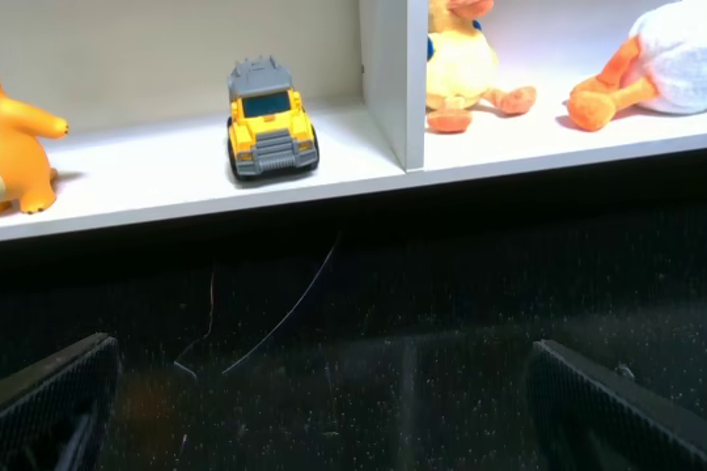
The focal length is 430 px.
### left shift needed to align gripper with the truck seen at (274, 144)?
Yes

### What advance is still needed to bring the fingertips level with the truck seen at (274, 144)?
20.9 cm

